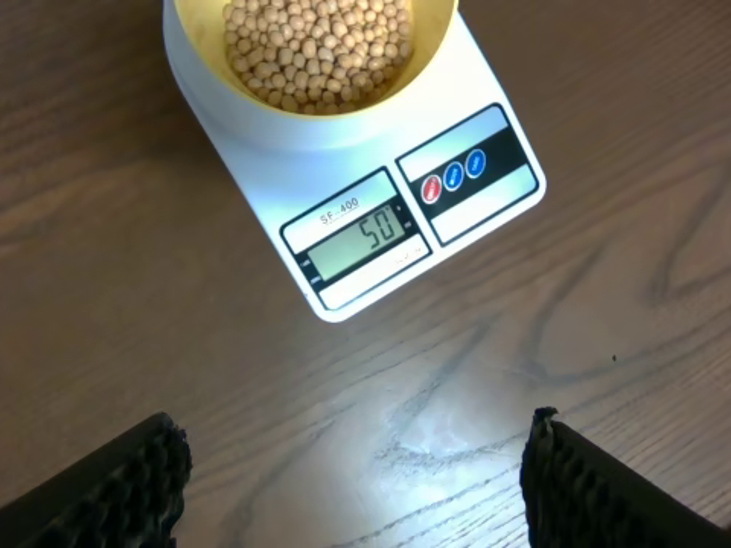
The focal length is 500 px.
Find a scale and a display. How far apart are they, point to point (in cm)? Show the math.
Scale: pixel (414, 175), depth ≈ 27.0 cm
Display: pixel (375, 230), depth ≈ 27.1 cm
Gap across the image ≈ 3.7 cm
Depth gap = 27.1 − 27.0 = 0.1 cm
Distance = √(gap across the image² + depth gap²) = √(3.7² + 0.1²) = 3.7 cm
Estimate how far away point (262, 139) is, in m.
0.239
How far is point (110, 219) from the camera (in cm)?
27.8
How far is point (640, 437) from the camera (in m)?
0.303
